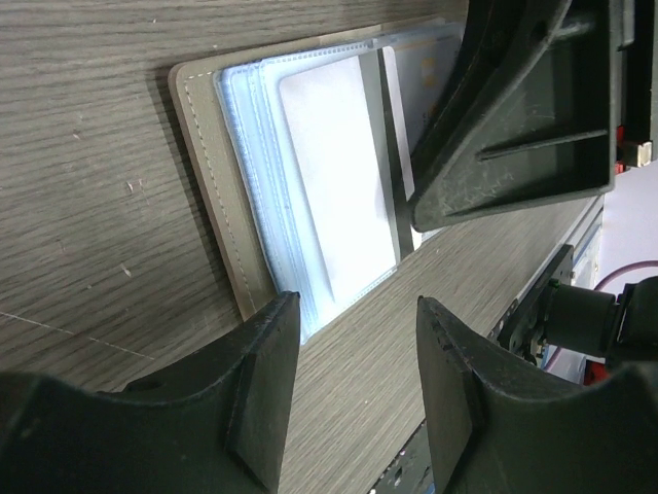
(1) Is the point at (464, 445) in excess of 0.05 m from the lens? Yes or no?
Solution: Yes.
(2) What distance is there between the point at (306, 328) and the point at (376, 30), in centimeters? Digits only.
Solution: 12.3
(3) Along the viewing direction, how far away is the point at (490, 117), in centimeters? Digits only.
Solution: 15.8
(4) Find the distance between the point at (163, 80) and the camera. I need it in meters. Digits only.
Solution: 0.121
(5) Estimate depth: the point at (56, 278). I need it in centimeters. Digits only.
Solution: 11.0
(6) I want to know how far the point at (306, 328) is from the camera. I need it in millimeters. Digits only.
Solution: 165
